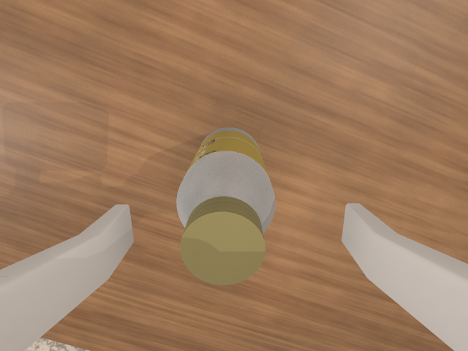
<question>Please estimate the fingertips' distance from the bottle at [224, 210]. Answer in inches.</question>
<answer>Around 0.6 inches</answer>
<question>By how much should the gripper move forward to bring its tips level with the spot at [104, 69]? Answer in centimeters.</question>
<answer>Around 10.9 centimeters</answer>
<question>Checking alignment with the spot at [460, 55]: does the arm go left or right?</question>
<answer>Right</answer>
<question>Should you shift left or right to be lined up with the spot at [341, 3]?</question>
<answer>Right</answer>
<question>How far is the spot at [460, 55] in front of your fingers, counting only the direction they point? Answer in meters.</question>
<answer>Around 0.110 meters</answer>
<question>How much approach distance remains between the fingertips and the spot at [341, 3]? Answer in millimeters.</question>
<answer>Around 109 millimeters</answer>
